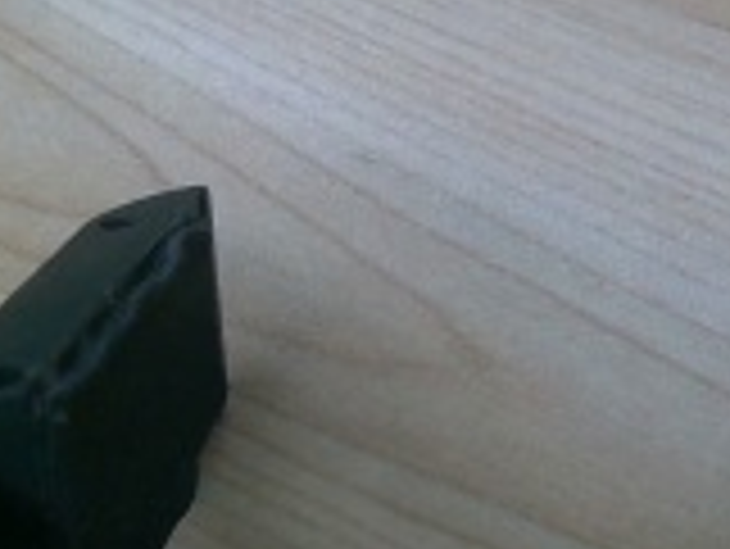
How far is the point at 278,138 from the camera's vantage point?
4.82 inches

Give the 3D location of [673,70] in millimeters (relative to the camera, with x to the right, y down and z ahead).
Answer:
(40, -26, 121)

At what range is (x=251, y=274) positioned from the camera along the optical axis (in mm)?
115

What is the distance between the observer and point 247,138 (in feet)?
0.40

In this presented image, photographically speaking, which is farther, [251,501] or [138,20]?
[138,20]

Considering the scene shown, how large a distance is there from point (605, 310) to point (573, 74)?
0.03 m

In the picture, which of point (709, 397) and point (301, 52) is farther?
point (301, 52)

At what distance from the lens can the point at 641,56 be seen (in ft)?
0.40

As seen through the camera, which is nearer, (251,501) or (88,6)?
(251,501)

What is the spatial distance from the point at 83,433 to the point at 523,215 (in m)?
0.06

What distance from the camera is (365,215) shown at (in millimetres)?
117

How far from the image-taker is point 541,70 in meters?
0.12

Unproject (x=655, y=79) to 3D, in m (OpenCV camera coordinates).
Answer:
(0.037, -0.025, 0.121)

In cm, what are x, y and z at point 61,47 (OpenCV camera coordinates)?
(-3.9, -3.0, 13.1)

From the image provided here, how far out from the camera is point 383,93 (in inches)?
4.87

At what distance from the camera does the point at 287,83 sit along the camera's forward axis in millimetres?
126

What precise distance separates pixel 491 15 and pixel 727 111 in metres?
0.03

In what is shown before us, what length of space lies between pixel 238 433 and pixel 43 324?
41mm

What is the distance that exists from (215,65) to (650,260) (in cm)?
6.0

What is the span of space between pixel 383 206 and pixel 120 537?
5.5 cm

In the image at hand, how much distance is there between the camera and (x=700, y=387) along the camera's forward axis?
10.4 cm
